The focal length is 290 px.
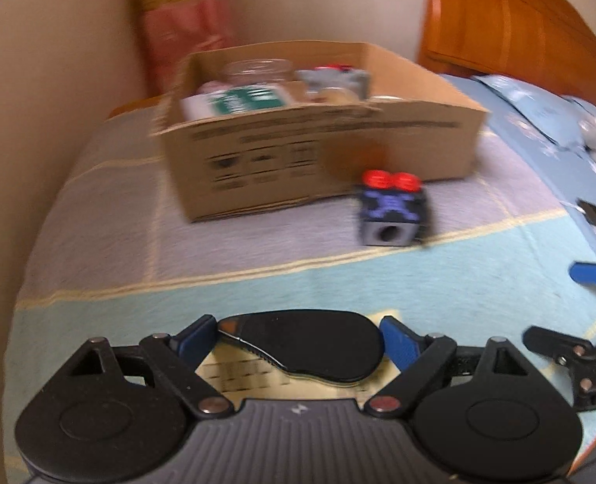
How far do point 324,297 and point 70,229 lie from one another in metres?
0.219

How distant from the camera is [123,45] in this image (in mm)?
452

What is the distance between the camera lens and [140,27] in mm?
521

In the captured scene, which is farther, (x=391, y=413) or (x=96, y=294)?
(x=96, y=294)

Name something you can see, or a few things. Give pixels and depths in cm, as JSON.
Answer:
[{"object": "box", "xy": [321, 160], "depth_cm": 18.9}, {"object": "cube", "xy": [392, 213], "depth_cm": 17.4}, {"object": "flat black case", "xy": [305, 346], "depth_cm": 13.1}]

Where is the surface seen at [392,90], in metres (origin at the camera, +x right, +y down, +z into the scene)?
(0.119, -0.192, 0.319)

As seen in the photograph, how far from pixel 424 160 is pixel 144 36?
759 mm

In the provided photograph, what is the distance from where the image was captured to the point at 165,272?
0.580 feet

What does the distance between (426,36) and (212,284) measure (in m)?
1.084

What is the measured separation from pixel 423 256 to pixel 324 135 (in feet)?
0.343

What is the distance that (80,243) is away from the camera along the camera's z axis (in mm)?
187

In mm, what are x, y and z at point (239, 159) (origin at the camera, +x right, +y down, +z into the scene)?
(-36, -51, 172)

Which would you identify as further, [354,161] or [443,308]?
[354,161]

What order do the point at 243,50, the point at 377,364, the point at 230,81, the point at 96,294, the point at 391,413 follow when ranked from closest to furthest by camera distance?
the point at 391,413 → the point at 377,364 → the point at 96,294 → the point at 230,81 → the point at 243,50

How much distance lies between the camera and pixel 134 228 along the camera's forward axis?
0.199 meters

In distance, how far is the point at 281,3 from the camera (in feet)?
2.448

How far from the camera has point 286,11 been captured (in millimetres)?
773

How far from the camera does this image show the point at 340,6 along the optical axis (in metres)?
0.778
